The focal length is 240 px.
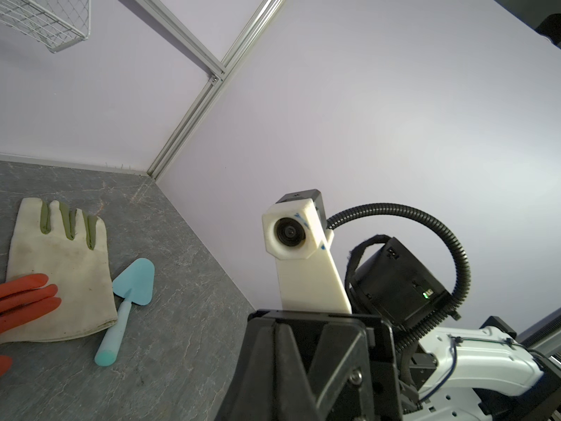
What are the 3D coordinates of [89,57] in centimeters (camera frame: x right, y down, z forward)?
(-38.3, -28.6, 45.0)

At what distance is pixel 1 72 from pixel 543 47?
1061 millimetres

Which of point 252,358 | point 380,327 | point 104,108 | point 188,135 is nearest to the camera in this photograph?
point 252,358

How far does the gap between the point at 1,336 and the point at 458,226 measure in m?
0.831

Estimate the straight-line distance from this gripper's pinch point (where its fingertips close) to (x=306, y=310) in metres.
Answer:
0.082

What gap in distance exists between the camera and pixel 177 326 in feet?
1.496

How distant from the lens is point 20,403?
0.815 ft

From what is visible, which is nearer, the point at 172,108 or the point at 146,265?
the point at 146,265

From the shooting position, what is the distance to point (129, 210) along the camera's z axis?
22.77 inches

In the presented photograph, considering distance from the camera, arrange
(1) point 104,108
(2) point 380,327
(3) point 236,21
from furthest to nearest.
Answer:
(3) point 236,21 → (1) point 104,108 → (2) point 380,327

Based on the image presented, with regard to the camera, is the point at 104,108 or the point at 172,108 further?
the point at 172,108

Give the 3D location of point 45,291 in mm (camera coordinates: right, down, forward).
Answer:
(-317, 101, 304)

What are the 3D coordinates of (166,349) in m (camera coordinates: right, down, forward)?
(-0.201, 0.227, 0.407)

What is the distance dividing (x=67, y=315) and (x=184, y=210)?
46.5 centimetres

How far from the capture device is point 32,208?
387 millimetres

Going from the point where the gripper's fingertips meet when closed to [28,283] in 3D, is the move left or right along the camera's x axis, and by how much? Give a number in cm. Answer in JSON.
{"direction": "left", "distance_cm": 32.8}

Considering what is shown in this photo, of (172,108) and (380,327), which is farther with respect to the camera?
(172,108)

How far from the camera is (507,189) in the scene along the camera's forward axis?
0.564 m

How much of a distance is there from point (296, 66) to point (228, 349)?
707mm

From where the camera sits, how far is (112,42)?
0.463m

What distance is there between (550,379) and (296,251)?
38.9 centimetres

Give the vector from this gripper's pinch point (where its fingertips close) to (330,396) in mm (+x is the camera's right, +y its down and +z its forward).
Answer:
(26, 24, 8)

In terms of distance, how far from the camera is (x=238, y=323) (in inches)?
23.17

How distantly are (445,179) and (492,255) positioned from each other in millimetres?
195

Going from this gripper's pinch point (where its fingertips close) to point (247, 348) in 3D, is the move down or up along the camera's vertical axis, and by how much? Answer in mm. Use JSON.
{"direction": "down", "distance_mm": 24}

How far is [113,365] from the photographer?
334 millimetres

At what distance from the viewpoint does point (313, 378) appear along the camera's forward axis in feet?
0.360
